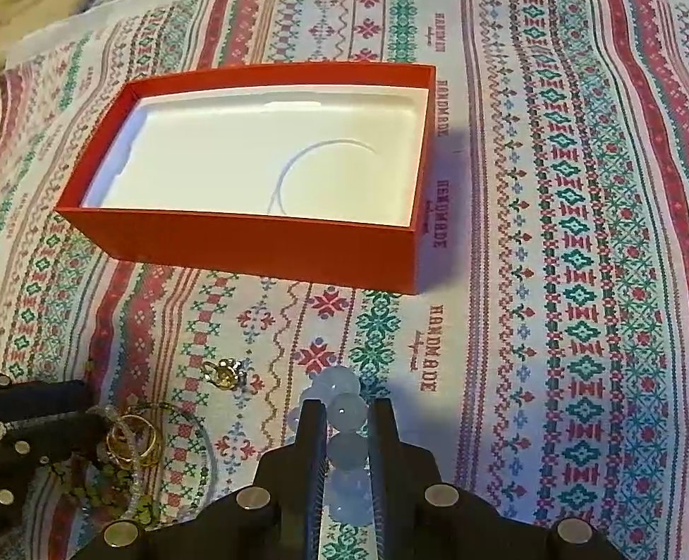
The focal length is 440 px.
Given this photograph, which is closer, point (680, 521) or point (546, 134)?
point (680, 521)

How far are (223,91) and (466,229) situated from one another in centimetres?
15.6

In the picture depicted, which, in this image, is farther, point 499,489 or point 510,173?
point 510,173

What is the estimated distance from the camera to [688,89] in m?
0.22

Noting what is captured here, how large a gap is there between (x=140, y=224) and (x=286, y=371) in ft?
0.33

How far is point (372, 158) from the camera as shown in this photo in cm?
19.6

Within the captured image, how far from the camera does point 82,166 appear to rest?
0.684 feet

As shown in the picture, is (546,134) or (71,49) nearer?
(546,134)

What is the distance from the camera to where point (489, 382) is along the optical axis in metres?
0.18

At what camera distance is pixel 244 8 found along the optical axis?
30.4cm

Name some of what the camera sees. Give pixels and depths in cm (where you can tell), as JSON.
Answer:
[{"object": "pale bead bracelet", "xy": [345, 427]}, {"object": "patterned bedspread", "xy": [609, 264], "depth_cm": 18.9}, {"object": "small gold earring", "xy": [226, 374], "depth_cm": 20.1}, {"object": "open red box", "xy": [250, 242], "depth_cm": 18.9}]

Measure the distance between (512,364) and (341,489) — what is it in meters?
0.10

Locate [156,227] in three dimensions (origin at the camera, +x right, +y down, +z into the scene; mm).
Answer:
(-90, -26, 192)

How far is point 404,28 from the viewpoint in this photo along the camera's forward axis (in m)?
0.28

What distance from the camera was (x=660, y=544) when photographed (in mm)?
126

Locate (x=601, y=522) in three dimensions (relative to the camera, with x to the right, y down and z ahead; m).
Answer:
(0.110, 0.102, 0.141)

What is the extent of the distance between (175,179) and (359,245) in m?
0.11

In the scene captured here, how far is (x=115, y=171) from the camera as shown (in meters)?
0.22
